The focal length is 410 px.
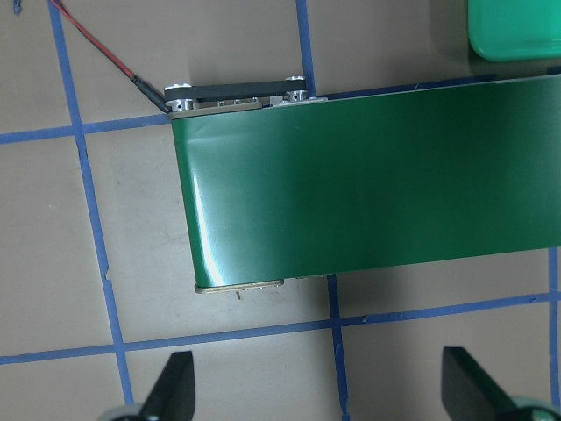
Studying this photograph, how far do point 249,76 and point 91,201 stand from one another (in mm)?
208

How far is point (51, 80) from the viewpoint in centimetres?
40.4

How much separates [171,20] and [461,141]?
11.61 inches

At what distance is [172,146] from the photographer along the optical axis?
0.415 meters

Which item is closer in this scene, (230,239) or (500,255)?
(230,239)

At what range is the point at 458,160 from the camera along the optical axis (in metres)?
0.352

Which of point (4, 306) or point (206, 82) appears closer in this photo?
point (206, 82)

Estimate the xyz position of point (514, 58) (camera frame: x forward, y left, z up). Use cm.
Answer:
(38.4, -21.9, 14.6)

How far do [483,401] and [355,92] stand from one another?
13.47 inches

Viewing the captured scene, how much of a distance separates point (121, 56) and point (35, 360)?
342 mm

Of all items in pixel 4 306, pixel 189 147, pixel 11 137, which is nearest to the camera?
pixel 189 147

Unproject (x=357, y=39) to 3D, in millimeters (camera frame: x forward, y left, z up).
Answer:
(401, -73, 170)

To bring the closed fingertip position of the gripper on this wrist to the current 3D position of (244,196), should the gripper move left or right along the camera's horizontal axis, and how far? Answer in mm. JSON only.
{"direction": "left", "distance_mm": 46}

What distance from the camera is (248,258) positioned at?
14.11 inches

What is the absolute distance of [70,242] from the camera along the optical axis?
0.430m

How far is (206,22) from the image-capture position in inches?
15.63

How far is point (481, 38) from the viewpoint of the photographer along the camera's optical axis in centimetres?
38.1

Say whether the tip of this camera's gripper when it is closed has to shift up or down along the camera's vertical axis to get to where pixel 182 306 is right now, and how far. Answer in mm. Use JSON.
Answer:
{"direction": "down", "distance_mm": 45}

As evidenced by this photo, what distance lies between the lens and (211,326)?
17.55 inches

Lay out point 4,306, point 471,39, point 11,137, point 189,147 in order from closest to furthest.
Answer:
point 189,147, point 471,39, point 11,137, point 4,306

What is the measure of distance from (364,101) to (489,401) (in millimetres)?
273

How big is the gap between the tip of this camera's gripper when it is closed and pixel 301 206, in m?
0.203

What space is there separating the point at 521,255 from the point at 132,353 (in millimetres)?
437

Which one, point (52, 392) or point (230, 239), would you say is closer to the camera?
point (230, 239)

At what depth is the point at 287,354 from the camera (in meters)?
0.451

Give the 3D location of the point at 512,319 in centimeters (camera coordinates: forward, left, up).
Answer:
(44.8, -25.3, -11.9)

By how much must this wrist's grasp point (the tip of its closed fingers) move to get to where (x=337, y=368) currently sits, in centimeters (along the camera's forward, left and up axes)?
(29.4, -4.8, -11.7)
